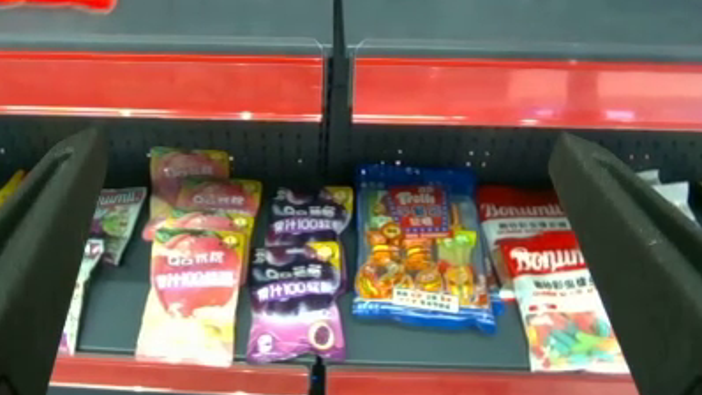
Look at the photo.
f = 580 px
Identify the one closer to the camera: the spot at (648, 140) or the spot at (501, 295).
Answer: Between the spot at (648, 140) and the spot at (501, 295), the one that comes first in depth is the spot at (501, 295).
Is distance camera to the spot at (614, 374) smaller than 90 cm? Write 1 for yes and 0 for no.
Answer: 1
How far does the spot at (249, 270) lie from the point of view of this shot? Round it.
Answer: The estimated depth of the spot at (249, 270) from the camera is 70 cm.
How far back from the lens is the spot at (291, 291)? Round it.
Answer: Judging by eye, the spot at (291, 291) is 68 cm from the camera.
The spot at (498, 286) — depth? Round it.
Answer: Measured from the camera, the spot at (498, 286) is 71 cm away.
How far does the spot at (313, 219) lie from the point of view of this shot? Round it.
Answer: The range from the camera to the spot at (313, 219) is 75 cm.
